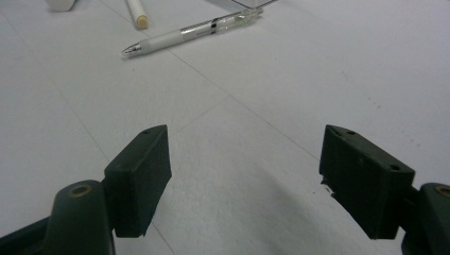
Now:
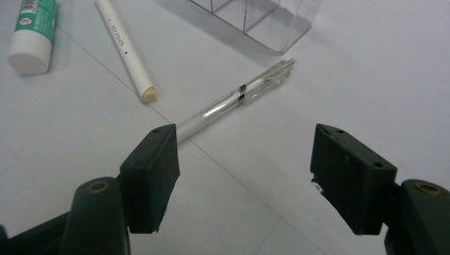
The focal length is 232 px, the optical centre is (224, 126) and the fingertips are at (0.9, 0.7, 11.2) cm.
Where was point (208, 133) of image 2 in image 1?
[183, 47]
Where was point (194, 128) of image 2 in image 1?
[172, 41]
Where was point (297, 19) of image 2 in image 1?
out of view
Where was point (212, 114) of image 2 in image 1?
[189, 33]
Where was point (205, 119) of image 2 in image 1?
[182, 36]
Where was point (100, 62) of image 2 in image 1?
[110, 7]
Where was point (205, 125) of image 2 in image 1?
[182, 41]
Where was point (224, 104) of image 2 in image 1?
[199, 28]
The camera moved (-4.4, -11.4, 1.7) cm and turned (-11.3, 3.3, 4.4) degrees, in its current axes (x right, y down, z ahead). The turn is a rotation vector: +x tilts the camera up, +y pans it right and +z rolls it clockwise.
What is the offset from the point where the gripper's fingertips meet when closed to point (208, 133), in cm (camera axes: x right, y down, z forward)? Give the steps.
Same point in image 1: (183, 47)
Lens distortion: small
Without the rotation = (183, 47) rotated by (11.3, -3.3, -4.4) degrees = (156, -6)
Disparity in y = -6 - 133 = -139 px
Pixels from centre = -6 - 126 = -132 px
Depth = (focal length * move down - pixels from centre * move ahead) / disparity = (232 * (-11.4) - (-132) * 1.7) / (-139) = (-2644.8 - (-224.4)) / (-139) = -2420.4 / (-139) = 17.4 cm
Right of the camera = (x - centre x) * depth / focal length = (208 - 224) * 17.4 / 232 = -1.2 cm
Down from the camera = (y - centre y) * depth / focal length = (133 - 126) * 17.4 / 232 = 0.5 cm
From the fingertips = (right, down, depth) - fingertips = (-1.2, 0.5, 17.4) - (0.9, 0.7, 11.2) = (-2.1, -0.2, 6.2) cm
Would closing now pinch that exact spot? no
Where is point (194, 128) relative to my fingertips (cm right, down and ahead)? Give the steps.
Same point in image 1: (172, 41)
Lens distortion: small
Without the rotation = (172, 41) rotated by (11.3, -3.3, -4.4) degrees = (143, -12)
Disparity in y = -12 - 128 = -140 px
Pixels from centre = -12 - 126 = -138 px
Depth = (focal length * move down - pixels from centre * move ahead) / disparity = (232 * (-11.4) - (-138) * 1.7) / (-140) = (-2644.8 - (-234.6)) / (-140) = -2410.2 / (-140) = 17.2 cm
Right of the camera = (x - centre x) * depth / focal length = (194 - 224) * 17.2 / 232 = -2.2 cm
Down from the camera = (y - centre y) * depth / focal length = (128 - 126) * 17.2 / 232 = 0.1 cm
From the fingertips = (right, down, depth) - fingertips = (-2.2, 0.1, 17.2) - (0.9, 0.7, 11.2) = (-3.1, -0.6, 6.0) cm
Would closing now pinch that exact spot? no
